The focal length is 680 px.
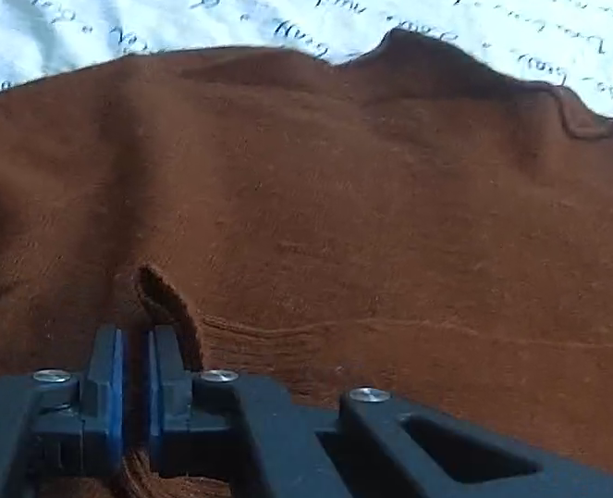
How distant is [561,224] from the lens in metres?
0.262

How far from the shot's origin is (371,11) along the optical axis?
1.344ft

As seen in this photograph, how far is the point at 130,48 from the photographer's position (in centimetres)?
32.3

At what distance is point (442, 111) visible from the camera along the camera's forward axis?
0.996ft

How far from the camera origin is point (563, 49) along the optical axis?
1.352 feet

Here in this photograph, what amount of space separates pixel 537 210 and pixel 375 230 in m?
0.073

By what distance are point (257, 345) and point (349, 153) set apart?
0.108 metres

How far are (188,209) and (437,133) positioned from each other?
12.4cm

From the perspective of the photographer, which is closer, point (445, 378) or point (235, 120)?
point (445, 378)

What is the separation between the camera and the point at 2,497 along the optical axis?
62 millimetres

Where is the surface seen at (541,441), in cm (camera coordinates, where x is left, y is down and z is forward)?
(-6.7, 5.3, 18.0)

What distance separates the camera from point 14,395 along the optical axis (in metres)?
0.086

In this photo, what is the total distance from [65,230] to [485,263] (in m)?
0.144

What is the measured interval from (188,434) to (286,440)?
1.8cm

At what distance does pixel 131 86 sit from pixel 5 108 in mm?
55

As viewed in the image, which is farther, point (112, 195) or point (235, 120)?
point (235, 120)

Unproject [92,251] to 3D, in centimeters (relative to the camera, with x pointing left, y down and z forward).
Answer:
(6.5, 0.1, 20.4)

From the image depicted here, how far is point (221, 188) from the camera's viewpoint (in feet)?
0.800

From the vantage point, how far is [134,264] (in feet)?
0.641

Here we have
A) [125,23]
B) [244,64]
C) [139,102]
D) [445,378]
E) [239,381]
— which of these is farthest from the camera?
[125,23]

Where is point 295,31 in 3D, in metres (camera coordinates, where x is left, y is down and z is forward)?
(0.003, -0.116, 0.362)

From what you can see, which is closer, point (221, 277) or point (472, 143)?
point (221, 277)

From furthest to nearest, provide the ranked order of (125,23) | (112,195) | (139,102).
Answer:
(125,23), (139,102), (112,195)
